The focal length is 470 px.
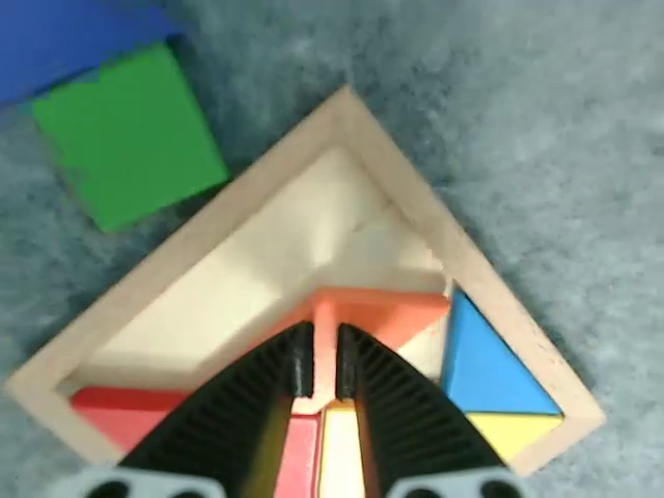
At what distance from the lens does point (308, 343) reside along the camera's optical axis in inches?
4.50

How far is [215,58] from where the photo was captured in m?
0.119

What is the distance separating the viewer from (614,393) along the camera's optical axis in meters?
0.145

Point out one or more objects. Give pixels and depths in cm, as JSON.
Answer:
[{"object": "square wooden tray", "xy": [416, 209], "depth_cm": 12.4}, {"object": "light blue triangle", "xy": [482, 362], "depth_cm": 13.1}]

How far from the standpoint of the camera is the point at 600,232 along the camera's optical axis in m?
0.134

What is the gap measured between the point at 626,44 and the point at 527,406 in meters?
0.102

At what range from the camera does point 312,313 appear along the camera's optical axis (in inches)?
5.01

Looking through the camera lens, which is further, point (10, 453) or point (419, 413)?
point (10, 453)

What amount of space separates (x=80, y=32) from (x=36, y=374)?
0.087 m

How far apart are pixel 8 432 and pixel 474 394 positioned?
13.6 cm

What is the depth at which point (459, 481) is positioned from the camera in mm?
75

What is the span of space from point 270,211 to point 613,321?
0.106 metres

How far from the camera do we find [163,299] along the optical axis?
12.8 cm

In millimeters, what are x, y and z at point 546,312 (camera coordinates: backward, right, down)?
(-138, 59, 19)

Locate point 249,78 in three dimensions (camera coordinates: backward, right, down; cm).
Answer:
(-12.0, -2.4, -4.4)

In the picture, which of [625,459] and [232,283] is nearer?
[232,283]

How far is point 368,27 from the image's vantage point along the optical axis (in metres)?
0.119

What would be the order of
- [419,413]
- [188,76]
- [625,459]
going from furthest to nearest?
[625,459], [188,76], [419,413]
